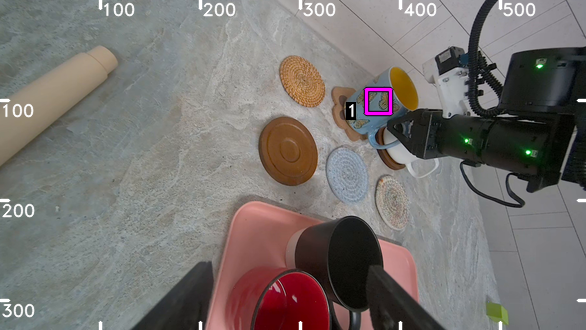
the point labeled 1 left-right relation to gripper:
right
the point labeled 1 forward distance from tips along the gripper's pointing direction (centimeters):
33
